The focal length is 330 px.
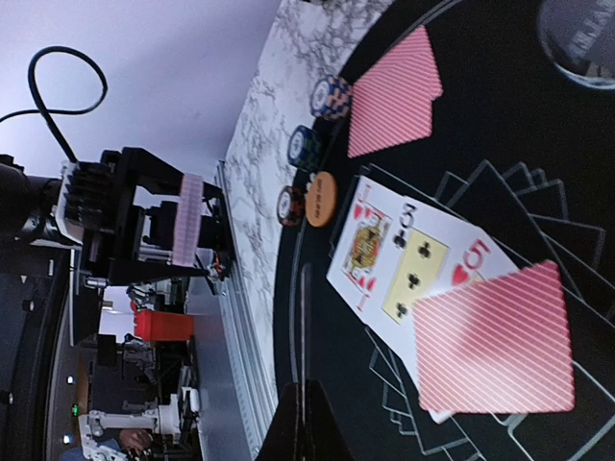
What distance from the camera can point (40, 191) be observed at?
0.715 feet

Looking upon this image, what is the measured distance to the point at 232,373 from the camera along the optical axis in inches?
19.27

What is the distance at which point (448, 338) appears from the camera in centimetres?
15.3

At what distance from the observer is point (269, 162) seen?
44.1 centimetres

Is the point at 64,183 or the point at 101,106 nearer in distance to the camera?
the point at 64,183

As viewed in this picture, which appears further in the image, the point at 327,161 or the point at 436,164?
the point at 327,161

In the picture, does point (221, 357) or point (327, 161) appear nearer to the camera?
point (327, 161)

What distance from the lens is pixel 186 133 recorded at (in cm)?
70.9

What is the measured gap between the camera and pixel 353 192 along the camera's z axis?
0.25 meters

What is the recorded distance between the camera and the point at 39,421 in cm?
297.2

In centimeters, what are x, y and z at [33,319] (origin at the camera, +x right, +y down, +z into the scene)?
(-402.6, 137.5, 376.8)

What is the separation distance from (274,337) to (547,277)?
291 millimetres

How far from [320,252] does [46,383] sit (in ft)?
16.86

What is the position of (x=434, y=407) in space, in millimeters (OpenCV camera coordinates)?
(73, 97, 151)

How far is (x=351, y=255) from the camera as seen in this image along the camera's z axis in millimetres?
244

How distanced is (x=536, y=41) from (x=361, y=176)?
0.507ft

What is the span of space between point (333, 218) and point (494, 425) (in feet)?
0.64

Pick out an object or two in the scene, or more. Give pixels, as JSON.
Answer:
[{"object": "single card", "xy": [305, 327]}]
